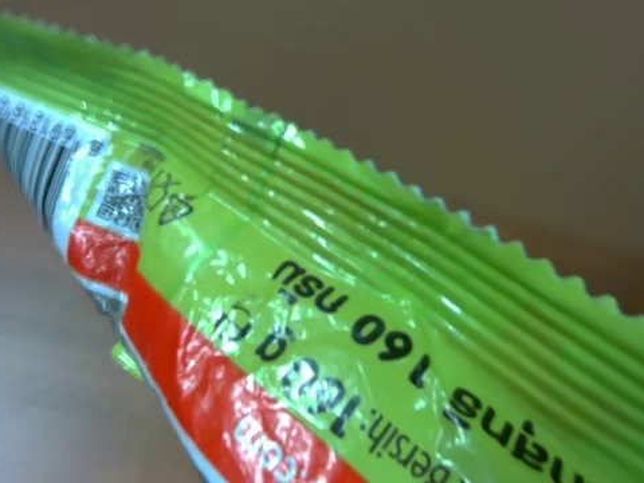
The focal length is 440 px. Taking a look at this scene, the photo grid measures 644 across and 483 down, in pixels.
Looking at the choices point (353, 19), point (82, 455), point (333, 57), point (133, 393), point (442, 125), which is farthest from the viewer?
point (442, 125)

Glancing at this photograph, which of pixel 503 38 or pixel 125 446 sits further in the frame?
pixel 503 38

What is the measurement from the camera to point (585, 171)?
371 millimetres

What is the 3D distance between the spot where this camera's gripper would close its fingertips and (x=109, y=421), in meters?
0.249

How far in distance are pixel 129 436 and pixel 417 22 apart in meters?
0.342

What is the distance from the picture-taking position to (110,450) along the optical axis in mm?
274

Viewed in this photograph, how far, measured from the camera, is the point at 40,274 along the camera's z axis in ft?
1.111

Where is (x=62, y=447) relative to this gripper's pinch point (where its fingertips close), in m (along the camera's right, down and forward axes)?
(-0.162, 0.091, 0.176)

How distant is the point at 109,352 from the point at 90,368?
15 mm

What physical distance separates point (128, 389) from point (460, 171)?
32.6 centimetres

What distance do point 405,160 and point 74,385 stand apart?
0.317m

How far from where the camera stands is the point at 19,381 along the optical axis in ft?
0.951

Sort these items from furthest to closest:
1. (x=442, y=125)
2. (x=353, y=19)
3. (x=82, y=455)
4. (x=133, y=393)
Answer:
(x=442, y=125)
(x=353, y=19)
(x=133, y=393)
(x=82, y=455)

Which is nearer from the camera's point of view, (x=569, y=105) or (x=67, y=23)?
(x=569, y=105)

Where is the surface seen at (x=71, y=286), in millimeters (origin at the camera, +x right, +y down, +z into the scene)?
(-188, 34, 336)

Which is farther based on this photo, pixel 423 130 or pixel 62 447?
pixel 423 130

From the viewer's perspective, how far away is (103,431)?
279mm

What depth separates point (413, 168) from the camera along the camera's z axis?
16.27 inches

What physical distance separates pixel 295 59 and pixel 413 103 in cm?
10.4

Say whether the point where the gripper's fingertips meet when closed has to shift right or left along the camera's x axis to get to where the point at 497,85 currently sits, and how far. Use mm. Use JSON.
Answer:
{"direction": "right", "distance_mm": 132}

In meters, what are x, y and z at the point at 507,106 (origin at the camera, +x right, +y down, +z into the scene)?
(0.151, -0.109, 0.343)

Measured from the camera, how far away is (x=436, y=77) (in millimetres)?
338

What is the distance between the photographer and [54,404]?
0.936ft

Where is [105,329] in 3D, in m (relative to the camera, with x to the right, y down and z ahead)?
(-0.155, 0.063, 0.321)

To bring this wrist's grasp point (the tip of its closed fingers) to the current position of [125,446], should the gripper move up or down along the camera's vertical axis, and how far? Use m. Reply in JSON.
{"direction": "down", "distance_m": 0.093}

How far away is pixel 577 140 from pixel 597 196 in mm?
71

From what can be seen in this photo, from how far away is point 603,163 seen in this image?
0.361m
